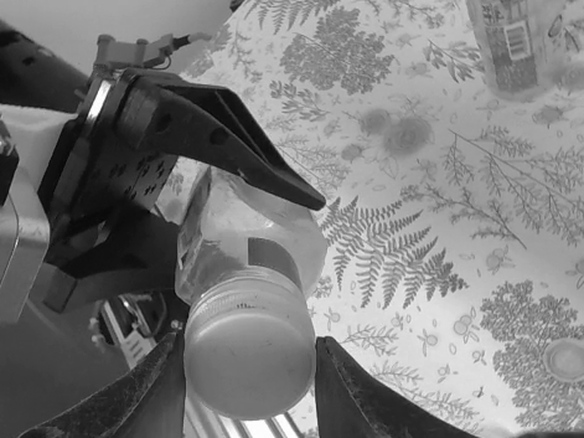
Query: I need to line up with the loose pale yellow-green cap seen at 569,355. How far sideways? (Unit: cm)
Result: right by 21.9 centimeters
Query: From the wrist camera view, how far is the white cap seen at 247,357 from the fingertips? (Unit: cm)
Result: roughly 1.2 centimeters
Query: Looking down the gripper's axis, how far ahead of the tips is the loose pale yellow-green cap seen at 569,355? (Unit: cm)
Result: roughly 9.8 centimeters
